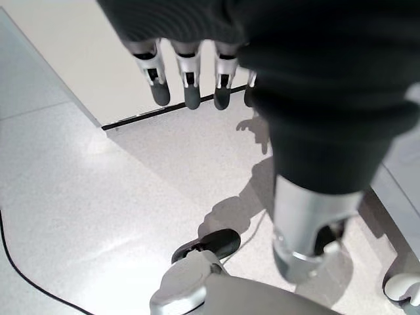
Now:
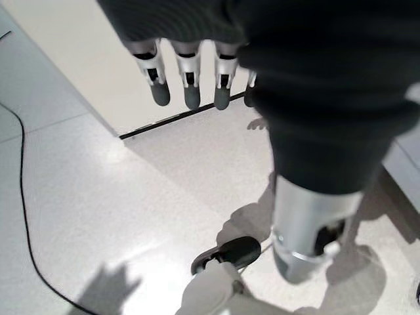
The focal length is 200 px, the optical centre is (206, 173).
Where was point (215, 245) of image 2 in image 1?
[196, 237]
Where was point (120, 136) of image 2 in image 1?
[103, 127]
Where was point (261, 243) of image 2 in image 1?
[241, 235]
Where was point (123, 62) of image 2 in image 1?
[108, 50]
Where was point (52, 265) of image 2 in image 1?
[26, 256]
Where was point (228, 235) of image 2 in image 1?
[209, 227]
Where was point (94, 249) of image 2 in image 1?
[72, 240]
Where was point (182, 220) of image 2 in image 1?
[164, 213]
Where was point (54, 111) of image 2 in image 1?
[33, 98]
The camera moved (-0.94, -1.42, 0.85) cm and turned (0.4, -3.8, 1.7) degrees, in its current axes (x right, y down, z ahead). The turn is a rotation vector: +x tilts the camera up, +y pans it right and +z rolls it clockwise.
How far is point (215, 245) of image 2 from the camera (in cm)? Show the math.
Same point in image 1: (196, 237)
Lens distortion: small
Without the rotation = (196, 237) rotated by (-0.4, 3.8, -1.7) degrees = (211, 239)
Shift in y = 239 − 245 = -6 px, too small to triangulate
Depth by eye ≈ 54.9 cm
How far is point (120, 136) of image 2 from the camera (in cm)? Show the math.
Same point in image 1: (103, 127)
Lens distortion: small
Without the rotation = (103, 127) rotated by (-0.4, 3.8, -1.7) degrees = (118, 133)
Shift in y = 133 − 136 = -3 px, too small to triangulate
Depth by eye ≈ 67.8 cm
